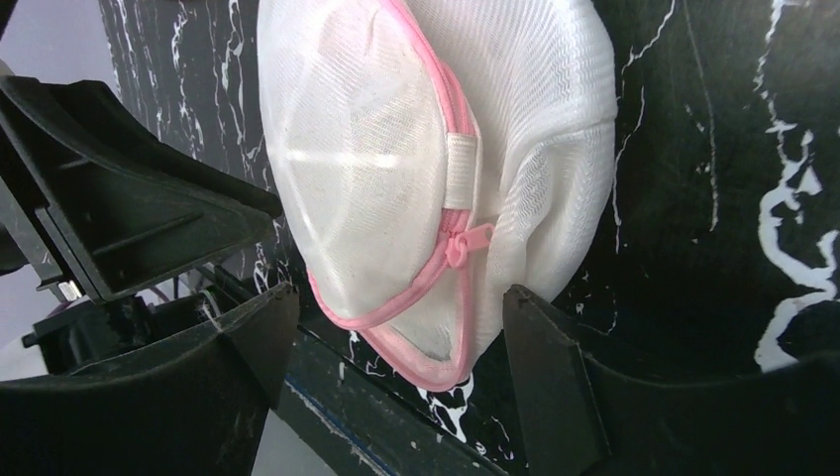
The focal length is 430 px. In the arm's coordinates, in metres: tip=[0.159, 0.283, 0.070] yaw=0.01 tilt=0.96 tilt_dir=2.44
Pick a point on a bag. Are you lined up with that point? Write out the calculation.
Bag: at (397, 203)
Where the gripper would land if lowered straight down: (420, 284)
Offset right in the picture: about -0.010 m
Offset up in the picture: about 0.028 m
Picture right, in the arm's axes = (cos(yaw), sin(yaw)) = (cos(0.01), sin(0.01)) = (1.000, 0.010)
Picture up, in the arm's axes = (-sin(yaw), cos(yaw)) = (-0.010, 1.000)
Move = offset right * picture right + offset up * picture up = -0.010 * (1.000, 0.010) + 0.028 * (-0.010, 1.000) = (-0.010, 0.028) m
Target = tip + move = (0.159, 0.283) + (-0.010, 0.028) = (0.149, 0.311) m
Distance to move = sqrt((-0.010)^2 + 0.028^2) = 0.030 m
Lined up (within 0.02 m)? 0.030 >= 0.02, so no
